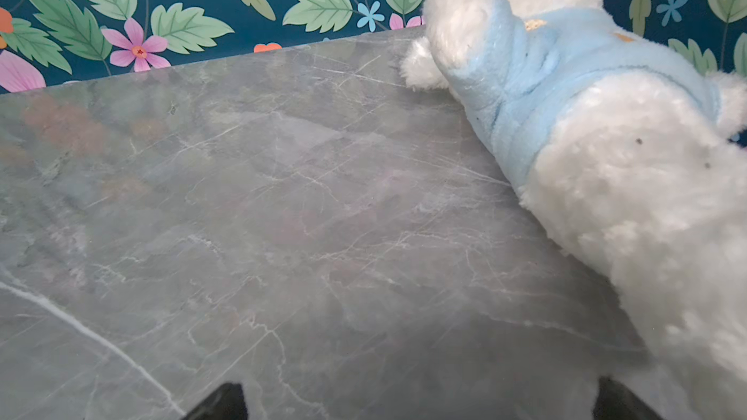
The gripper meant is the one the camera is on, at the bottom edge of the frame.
Horizontal alignment with the white plush bear near [657, 219] requires moving which way, left or right? Answer in a sentence.
To center on the white plush bear near [657, 219], the arm must translate right.
the depth at the white plush bear near [657, 219]? Give it in inches. Roughly is fine. Answer in a sentence.
From the viewpoint of this photo, the white plush bear near [657, 219] is 5 inches away.
Point the gripper at the white plush bear near [657, 219]: going by the camera picture, up or down? Answer in a sentence.
In the wrist camera image, pointing straight at the white plush bear near [657, 219] requires the gripper to move up.
